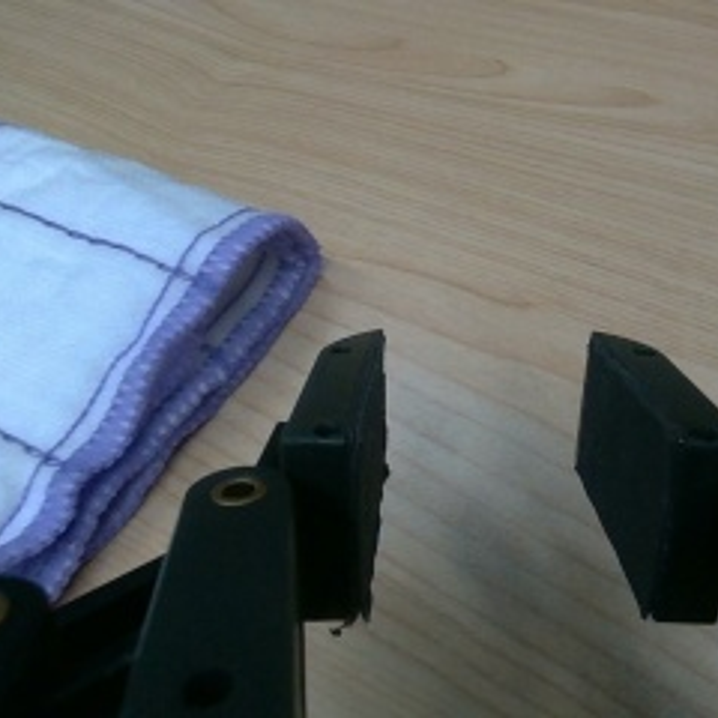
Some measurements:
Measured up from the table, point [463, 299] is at 0.0 centimeters.
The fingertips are 2.9 centimeters off the table.
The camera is 12.5 centimeters above the table.
